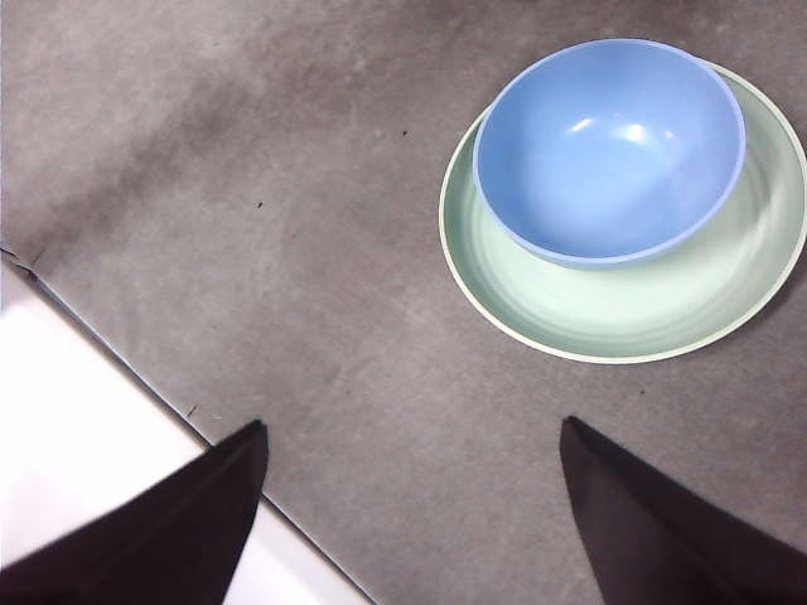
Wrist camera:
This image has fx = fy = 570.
How much more forward travel do the fingers need to be level with the bowl seen at (608, 148)? 272mm
how far r the fingers from the plate seen at (656, 301) 245mm
What lateral offset separates the bowl seen at (608, 148) from the gripper's fingertips? right: 125mm
